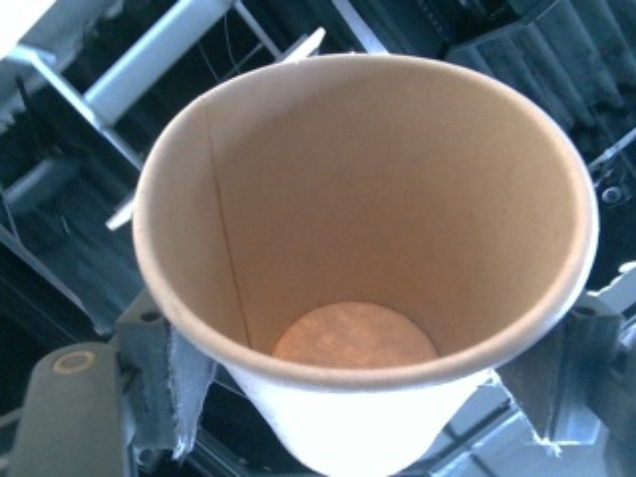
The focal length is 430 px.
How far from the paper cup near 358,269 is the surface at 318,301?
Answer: Approx. 20 mm.
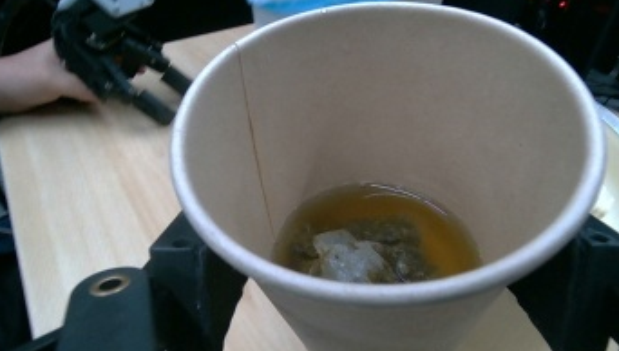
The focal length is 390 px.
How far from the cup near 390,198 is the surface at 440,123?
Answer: Approx. 42 mm.
